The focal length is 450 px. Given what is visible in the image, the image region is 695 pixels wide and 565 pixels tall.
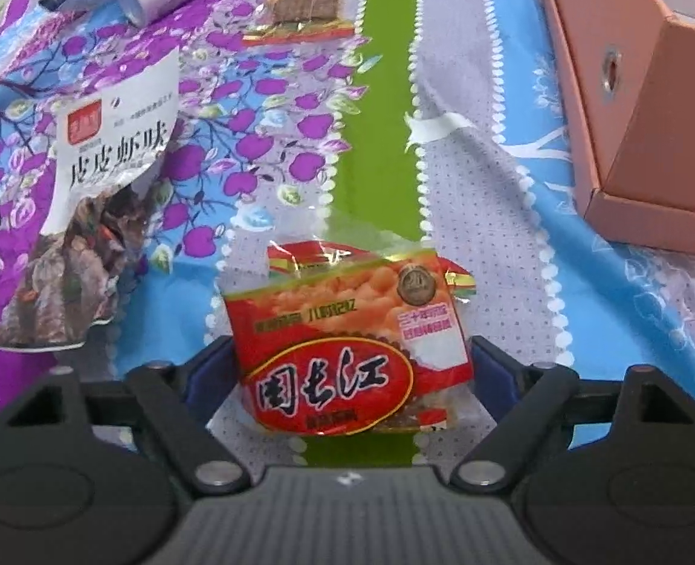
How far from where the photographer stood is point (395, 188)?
22.3 cm

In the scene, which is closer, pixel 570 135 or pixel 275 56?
pixel 570 135

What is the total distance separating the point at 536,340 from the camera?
0.578ft

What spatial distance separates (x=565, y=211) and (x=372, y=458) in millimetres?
138

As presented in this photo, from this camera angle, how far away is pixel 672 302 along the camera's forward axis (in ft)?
0.55

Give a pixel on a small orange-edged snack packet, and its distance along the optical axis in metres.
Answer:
[302, 7], 0.333 metres

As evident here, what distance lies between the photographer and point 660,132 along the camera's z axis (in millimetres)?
133

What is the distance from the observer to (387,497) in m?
0.06

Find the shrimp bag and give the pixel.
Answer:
(103, 189)

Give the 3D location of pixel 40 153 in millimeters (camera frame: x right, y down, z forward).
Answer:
(-235, -92, 274)

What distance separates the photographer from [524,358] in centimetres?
17.3

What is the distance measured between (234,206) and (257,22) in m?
0.21

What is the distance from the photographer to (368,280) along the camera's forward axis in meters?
0.13

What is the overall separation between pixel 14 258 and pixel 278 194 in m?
0.18

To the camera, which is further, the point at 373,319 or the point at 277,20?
the point at 277,20

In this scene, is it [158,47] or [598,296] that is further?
[158,47]

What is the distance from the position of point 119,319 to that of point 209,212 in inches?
2.80

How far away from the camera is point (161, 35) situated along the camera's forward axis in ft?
1.08

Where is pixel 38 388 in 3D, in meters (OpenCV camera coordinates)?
(-0.062, 0.023, 0.073)
